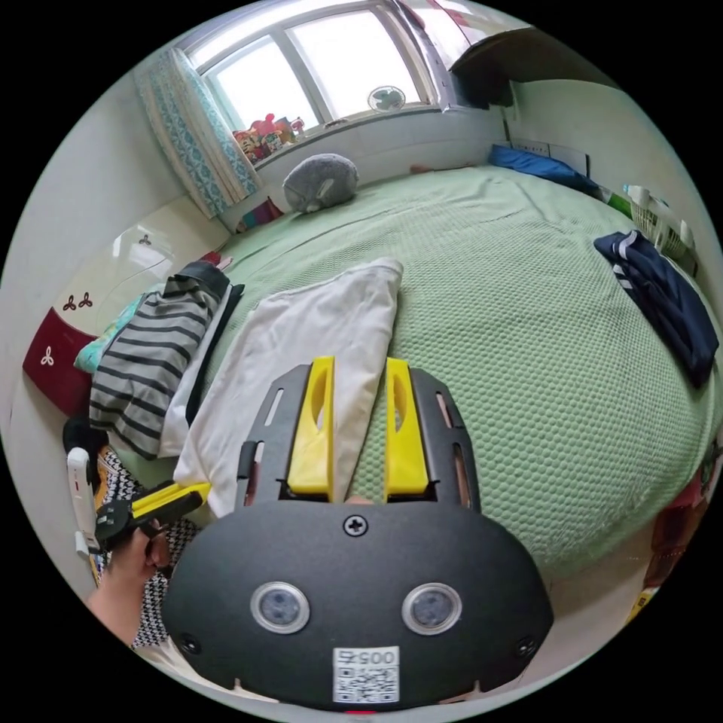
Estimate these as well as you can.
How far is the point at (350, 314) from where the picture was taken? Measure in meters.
0.280 meters
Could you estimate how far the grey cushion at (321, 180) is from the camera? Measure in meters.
0.845 meters
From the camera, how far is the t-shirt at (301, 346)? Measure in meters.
0.284 meters
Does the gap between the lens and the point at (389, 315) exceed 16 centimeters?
yes
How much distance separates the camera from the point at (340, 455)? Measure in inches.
7.1 inches
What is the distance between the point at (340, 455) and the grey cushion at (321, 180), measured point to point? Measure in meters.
1.266 meters
